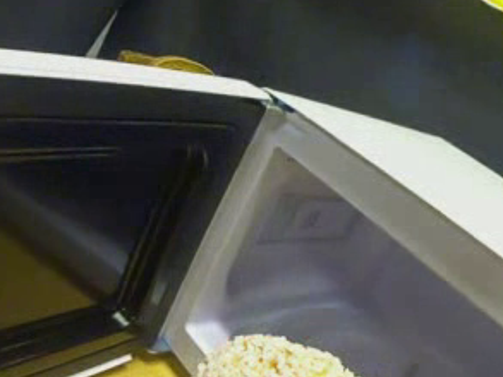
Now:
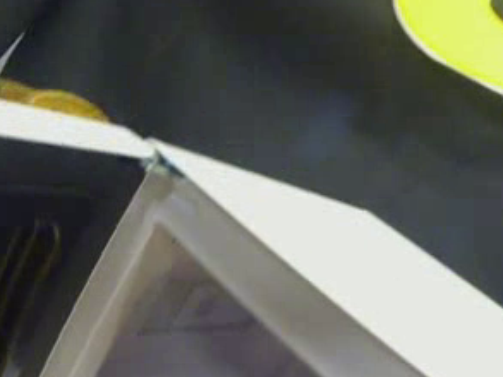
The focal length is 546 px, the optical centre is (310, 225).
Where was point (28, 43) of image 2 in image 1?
[125, 16]
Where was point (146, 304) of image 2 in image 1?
[264, 218]
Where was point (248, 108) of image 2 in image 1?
[333, 60]
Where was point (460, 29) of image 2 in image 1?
out of view
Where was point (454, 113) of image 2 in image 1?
out of view
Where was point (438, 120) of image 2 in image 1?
[500, 61]
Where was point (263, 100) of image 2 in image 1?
[346, 52]
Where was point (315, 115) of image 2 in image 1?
[392, 62]
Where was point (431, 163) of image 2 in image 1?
[497, 98]
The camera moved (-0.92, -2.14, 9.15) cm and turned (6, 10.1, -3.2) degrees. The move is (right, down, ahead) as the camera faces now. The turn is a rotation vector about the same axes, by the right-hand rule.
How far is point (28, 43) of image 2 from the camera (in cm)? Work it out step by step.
Same point in image 1: (125, 16)
Lens distortion: too large to triangulate
Depth by eye ≈ 71.2 cm
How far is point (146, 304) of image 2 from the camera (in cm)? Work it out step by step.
Same point in image 1: (264, 218)
Lens distortion: too large to triangulate
Depth by eye ≈ 28.0 cm
